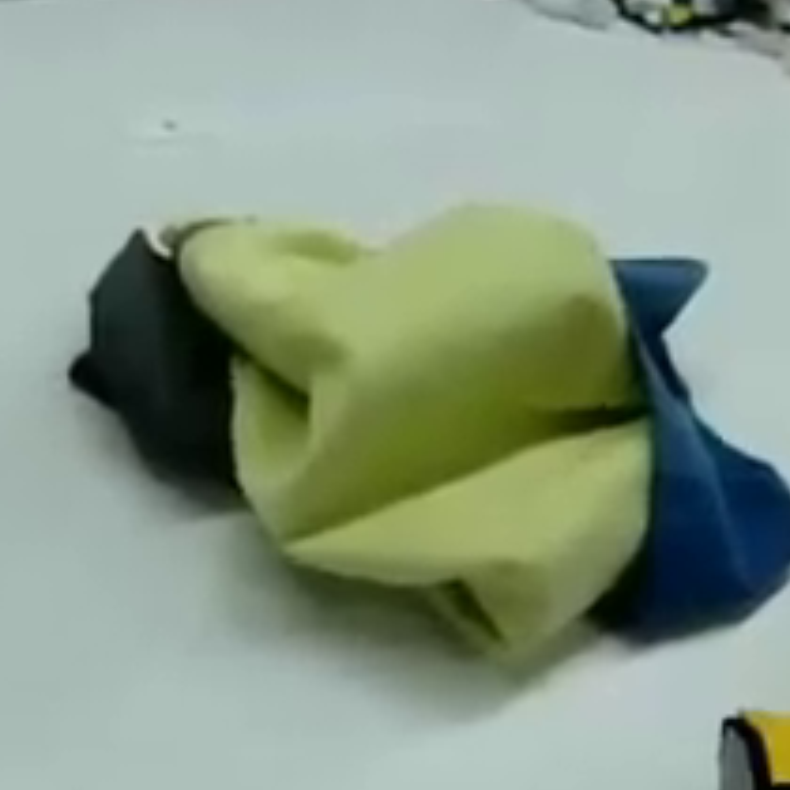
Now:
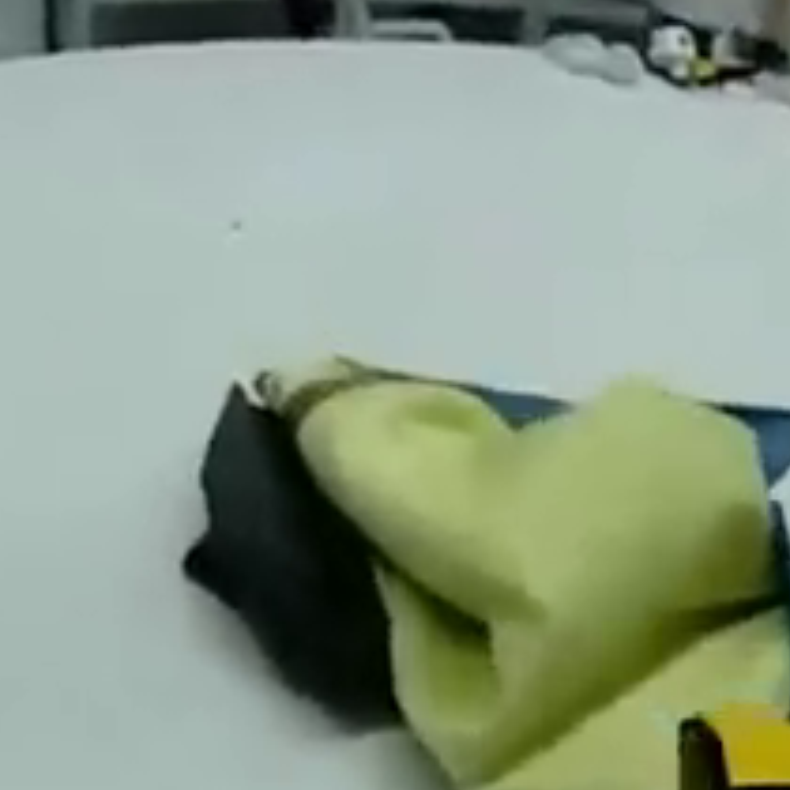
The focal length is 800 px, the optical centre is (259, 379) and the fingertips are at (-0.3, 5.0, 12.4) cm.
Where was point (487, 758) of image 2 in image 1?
[304, 510]
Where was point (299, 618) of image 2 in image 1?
[165, 414]
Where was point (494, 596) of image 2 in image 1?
[314, 357]
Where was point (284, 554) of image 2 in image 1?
[160, 365]
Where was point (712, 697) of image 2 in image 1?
[555, 486]
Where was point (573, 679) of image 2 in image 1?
[399, 447]
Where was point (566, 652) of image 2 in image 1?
[389, 418]
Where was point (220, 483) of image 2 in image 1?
[107, 307]
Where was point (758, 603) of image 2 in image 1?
[619, 413]
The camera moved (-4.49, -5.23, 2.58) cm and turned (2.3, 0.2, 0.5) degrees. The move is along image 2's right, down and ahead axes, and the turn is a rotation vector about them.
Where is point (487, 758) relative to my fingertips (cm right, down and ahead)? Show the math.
Match in image 1: (304, 510)
Lens distortion: too large to triangulate
Depth by eye ~ 17.9 cm
Right of the camera ~ 5.7 cm
Down from the camera ~ 9.5 cm
Offset = (right, down, depth) - fingertips = (5.7, 9.5, 17.9) - (-0.3, 5.0, 12.4) = (6.0, 4.5, 5.5) cm
Between the fingers? no
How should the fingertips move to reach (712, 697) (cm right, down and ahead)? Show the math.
Match in image 1: (555, 486)
Lens distortion: too large to triangulate
Depth by eye ~ 18.7 cm
Right of the camera ~ 12.8 cm
Down from the camera ~ 9.0 cm
Offset = (right, down, depth) - fingertips = (12.8, 9.0, 18.7) - (-0.3, 5.0, 12.4) = (13.1, 4.0, 6.3) cm
Between the fingers? no
